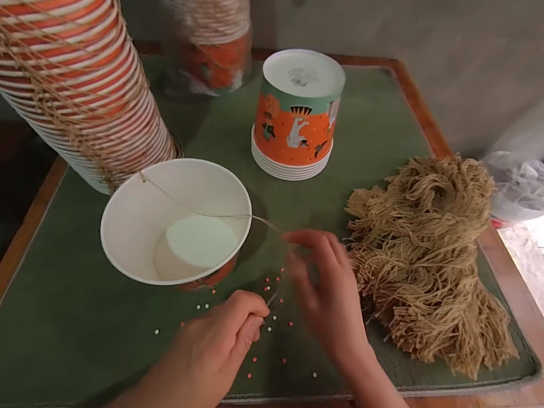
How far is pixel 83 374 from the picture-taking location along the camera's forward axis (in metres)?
0.312

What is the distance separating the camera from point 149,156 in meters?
0.410

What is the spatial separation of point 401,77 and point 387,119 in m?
0.180

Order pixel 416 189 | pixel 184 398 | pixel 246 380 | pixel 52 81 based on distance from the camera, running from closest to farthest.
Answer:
1. pixel 184 398
2. pixel 52 81
3. pixel 246 380
4. pixel 416 189

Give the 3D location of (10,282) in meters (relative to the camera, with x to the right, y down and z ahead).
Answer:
(-0.383, 0.115, 0.360)

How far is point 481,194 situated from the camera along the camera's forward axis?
387mm

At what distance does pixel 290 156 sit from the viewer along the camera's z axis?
0.443 metres

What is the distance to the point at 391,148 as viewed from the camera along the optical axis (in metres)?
0.562

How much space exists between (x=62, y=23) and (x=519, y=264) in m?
1.751

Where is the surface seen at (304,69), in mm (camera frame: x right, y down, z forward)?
(54, -223, 408)

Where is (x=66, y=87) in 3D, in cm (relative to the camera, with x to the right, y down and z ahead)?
(-22.6, -12.8, 27.1)

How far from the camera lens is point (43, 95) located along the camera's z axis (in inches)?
10.67

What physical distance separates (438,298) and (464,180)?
20.2 cm

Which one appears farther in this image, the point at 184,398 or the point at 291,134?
the point at 291,134

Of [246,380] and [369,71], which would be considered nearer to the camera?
[246,380]

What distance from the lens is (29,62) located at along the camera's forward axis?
24.1 cm

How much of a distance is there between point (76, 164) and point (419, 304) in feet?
1.833

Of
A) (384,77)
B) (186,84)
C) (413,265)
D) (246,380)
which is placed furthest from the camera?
(384,77)

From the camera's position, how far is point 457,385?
337 millimetres

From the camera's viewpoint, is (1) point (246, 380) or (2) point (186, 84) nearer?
(1) point (246, 380)

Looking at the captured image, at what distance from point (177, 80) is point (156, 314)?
0.491 meters

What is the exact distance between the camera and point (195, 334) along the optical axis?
200mm

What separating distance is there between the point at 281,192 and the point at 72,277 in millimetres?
360
